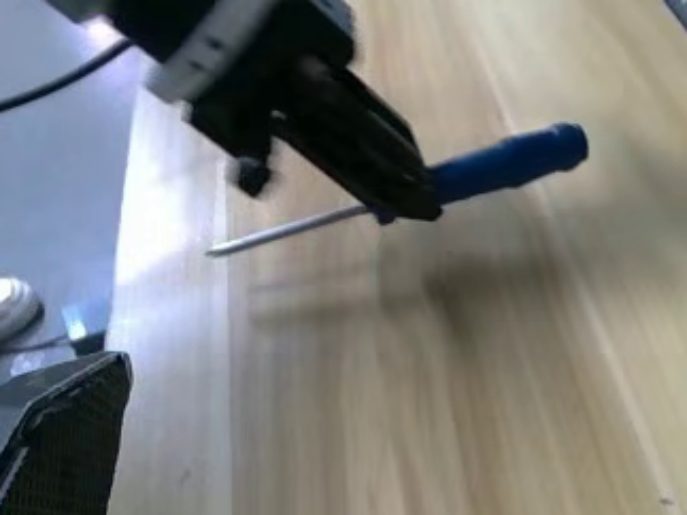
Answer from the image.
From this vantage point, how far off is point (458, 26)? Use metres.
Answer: 0.465 metres.
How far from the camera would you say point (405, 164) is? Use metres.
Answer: 0.315 metres.
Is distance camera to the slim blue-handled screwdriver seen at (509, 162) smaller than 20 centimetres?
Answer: Nope.
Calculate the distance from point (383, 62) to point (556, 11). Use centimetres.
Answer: 9.7 centimetres.
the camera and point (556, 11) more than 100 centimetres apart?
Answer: Nope.
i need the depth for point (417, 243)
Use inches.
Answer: 13.8 inches.
